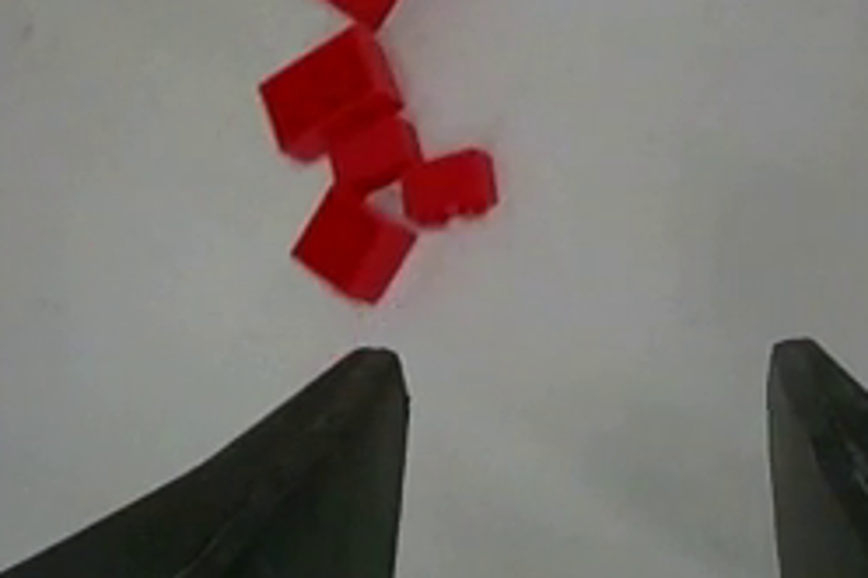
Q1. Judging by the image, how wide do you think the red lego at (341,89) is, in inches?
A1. 1.0

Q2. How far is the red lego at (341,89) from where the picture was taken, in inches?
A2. 10.2

